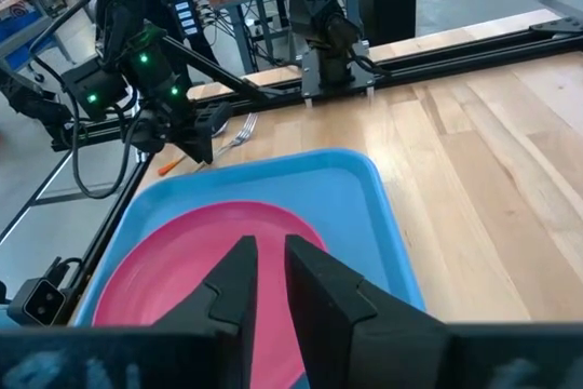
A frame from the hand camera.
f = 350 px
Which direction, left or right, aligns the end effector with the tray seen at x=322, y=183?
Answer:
Right.
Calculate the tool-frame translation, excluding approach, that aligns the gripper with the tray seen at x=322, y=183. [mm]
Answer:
92 mm right, 94 mm down.
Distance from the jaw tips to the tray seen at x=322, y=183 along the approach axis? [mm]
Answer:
349 mm.
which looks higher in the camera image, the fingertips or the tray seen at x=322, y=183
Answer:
The tray seen at x=322, y=183.
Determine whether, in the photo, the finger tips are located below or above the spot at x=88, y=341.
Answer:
Above.
